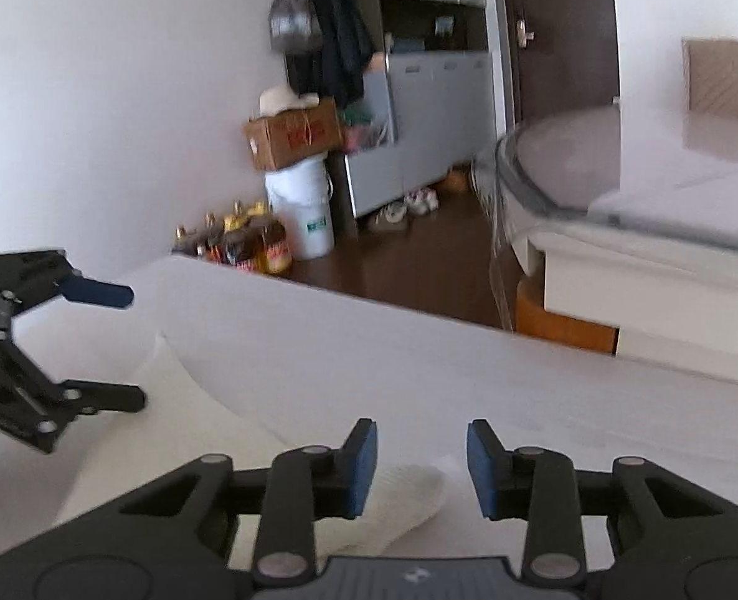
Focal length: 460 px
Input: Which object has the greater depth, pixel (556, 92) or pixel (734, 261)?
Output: Pixel (556, 92)
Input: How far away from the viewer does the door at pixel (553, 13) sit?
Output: 262 cm
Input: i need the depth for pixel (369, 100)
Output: 232 cm
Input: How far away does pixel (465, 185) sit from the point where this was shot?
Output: 277 cm
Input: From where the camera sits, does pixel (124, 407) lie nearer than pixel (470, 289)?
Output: Yes
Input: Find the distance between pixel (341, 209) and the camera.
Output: 231 cm
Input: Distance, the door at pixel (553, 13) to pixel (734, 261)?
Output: 336 cm
